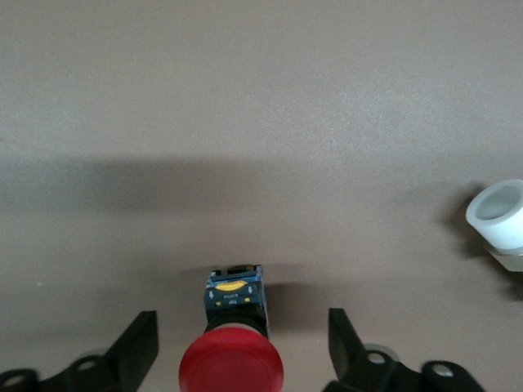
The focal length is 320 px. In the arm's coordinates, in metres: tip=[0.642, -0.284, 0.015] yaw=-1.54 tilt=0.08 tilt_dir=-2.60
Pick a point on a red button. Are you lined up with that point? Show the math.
Red button: pixel (232, 368)
Spot straight below the gripper: (244, 319)
Offset right in the image: about -0.003 m
Offset up in the image: about 0.008 m, ignoring height (the point only appears below the landing spot because of the viewpoint)
Image right, in the arm's axes = (cos(yaw), sin(yaw)) = (cos(-1.54), sin(-1.54)) = (0.031, -1.000)
Image up, in the arm's axes = (-sin(yaw), cos(yaw)) = (1.000, 0.031)
Move = offset right * image right + offset up * image up = -0.003 * (0.031, -1.000) + 0.008 * (1.000, 0.031) = (0.008, 0.003) m
New position = tip + move = (0.642, -0.284) + (0.008, 0.003) = (0.650, -0.281) m
Length of the move = sqrt(0.008^2 + 0.003^2) = 0.009 m
Lined up (within 0.02 m)? 0.009 < 0.02, so yes
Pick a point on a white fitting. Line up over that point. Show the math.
White fitting: pixel (498, 216)
Spot straight below the gripper: (244, 319)
Offset right in the image: about 0.132 m
Offset up in the image: about 0.050 m
Image right, in the arm's axes = (cos(yaw), sin(yaw)) = (cos(-1.54), sin(-1.54)) = (0.031, -1.000)
Image up, in the arm's axes = (-sin(yaw), cos(yaw)) = (1.000, 0.031)
Move = offset right * image right + offset up * image up = 0.132 * (0.031, -1.000) + 0.050 * (1.000, 0.031) = (0.054, -0.130) m
New position = tip + move = (0.642, -0.284) + (0.054, -0.130) = (0.696, -0.414) m
Length of the move = sqrt(0.054^2 + (-0.130)^2) = 0.141 m
Lined up to begin with (within 0.02 m)? 0.141 >= 0.02, so no
